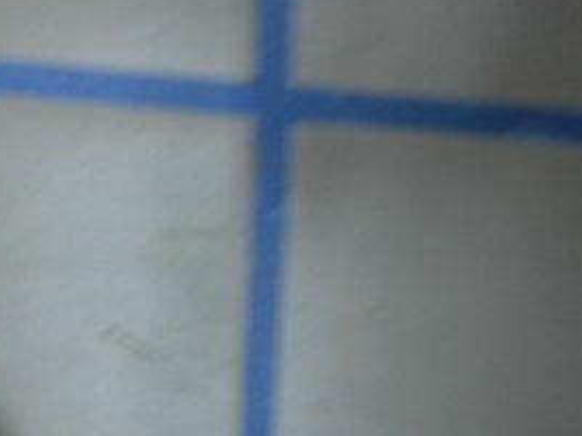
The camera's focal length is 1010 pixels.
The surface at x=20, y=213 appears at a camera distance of 0.28 meters.
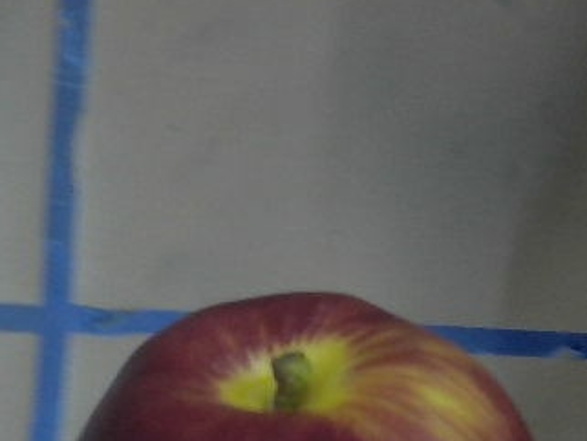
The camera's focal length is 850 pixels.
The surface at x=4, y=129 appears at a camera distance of 0.26 meters.
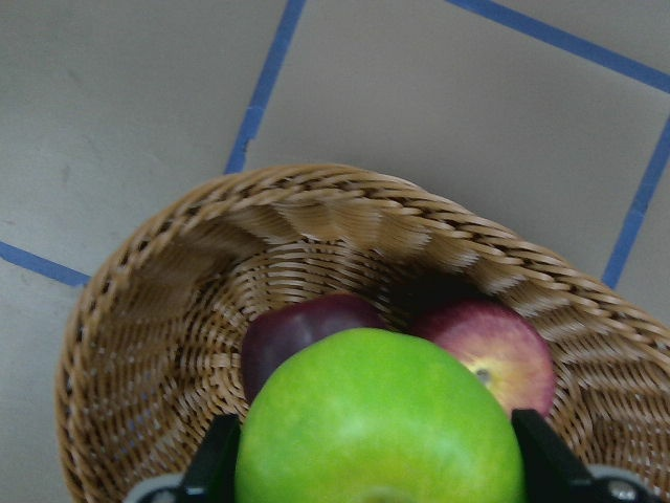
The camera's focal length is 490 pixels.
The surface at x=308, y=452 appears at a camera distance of 0.12 meters.
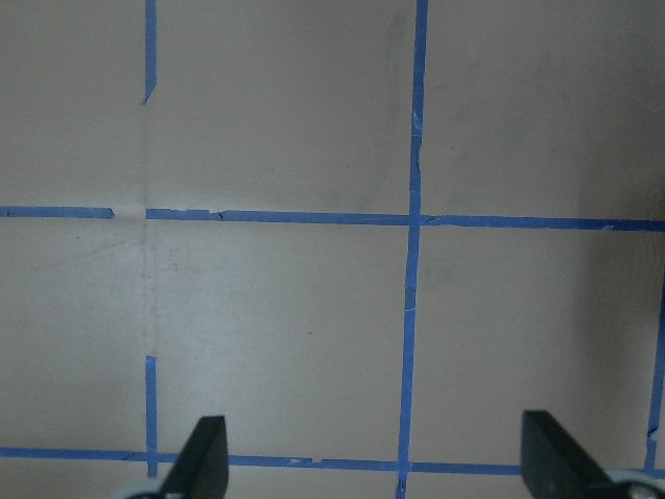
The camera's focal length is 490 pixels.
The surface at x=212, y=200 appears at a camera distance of 0.45 meters.
